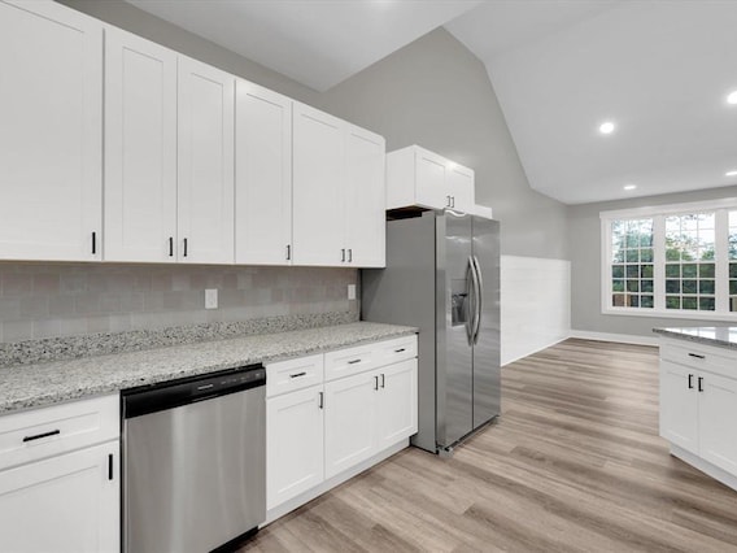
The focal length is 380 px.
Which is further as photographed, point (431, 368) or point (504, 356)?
point (504, 356)

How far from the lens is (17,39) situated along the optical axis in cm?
144

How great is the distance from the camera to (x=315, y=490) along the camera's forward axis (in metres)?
2.31

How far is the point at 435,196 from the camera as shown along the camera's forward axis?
3363 mm

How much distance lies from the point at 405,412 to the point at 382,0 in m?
2.69

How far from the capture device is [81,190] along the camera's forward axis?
160cm

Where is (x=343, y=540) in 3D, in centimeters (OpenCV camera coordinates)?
(-13, 135, 194)

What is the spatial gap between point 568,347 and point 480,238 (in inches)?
198

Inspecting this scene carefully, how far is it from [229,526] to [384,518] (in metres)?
0.84

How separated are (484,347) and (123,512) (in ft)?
8.99

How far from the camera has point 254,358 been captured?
6.24 feet

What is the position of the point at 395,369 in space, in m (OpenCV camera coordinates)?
(0.19, 0.68, 2.79)

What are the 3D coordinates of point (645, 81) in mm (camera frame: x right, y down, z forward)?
(3322, -2350, 4751)

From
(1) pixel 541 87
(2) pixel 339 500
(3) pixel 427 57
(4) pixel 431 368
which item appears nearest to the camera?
(2) pixel 339 500

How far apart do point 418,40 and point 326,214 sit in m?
2.74

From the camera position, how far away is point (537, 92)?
5.39 meters

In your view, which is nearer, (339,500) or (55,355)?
(55,355)

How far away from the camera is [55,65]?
59.9 inches

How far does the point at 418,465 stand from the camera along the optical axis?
9.04 feet

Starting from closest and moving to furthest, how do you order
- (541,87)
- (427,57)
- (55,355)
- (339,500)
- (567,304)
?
(55,355)
(339,500)
(427,57)
(541,87)
(567,304)

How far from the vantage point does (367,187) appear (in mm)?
3007

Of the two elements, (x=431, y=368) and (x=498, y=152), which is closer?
(x=431, y=368)

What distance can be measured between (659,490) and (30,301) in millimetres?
3729
